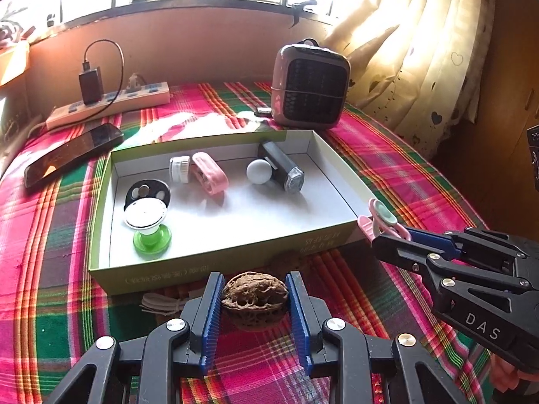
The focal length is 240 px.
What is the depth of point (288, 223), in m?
0.22
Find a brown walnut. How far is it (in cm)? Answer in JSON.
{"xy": [255, 298], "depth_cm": 10.1}
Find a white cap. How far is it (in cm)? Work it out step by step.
Location: (179, 168)
Opposite edges: (180, 156), (180, 183)
Size in the image = 183 − 156 = 27 px
Physical size ≈ 2.7 cm
Depth = focal length × physical size ÷ size in the image = 240 × 2.7 ÷ 27 = 24.0 cm
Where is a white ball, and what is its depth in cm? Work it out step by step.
Location: (259, 171)
Opposite edges: (246, 176), (272, 167)
Size in the image = √((272 − 246)² + (176 − 167)²) = 28 px
Physical size ≈ 2.8 cm
Depth = focal length × physical size ÷ size in the image = 240 × 2.8 ÷ 28 = 24.0 cm
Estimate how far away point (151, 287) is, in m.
0.15
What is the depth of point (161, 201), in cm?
17.7
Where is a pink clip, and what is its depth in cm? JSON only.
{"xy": [210, 171], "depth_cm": 22.2}
